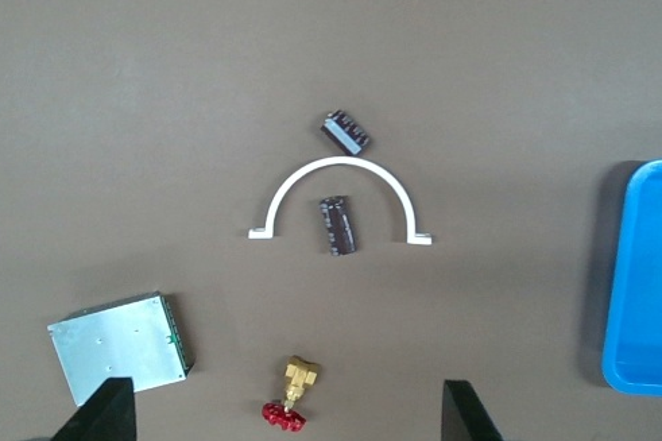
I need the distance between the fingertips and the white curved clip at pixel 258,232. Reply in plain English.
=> approx 408 millimeters
